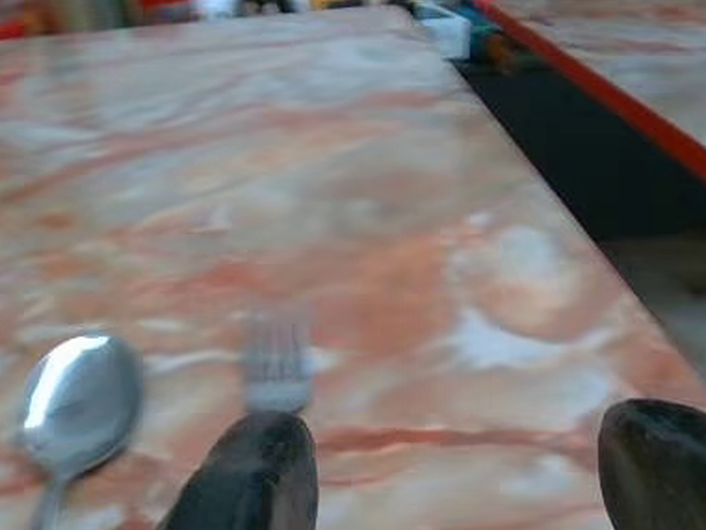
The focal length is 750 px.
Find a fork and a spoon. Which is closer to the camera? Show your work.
Fork: pixel (275, 363), depth ≈ 28.7 cm
Spoon: pixel (80, 411), depth ≈ 25.1 cm
Comparison: 25.1 < 28.7
Closer: spoon
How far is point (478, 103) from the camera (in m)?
0.54
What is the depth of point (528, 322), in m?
0.30
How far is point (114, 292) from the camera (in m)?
0.34
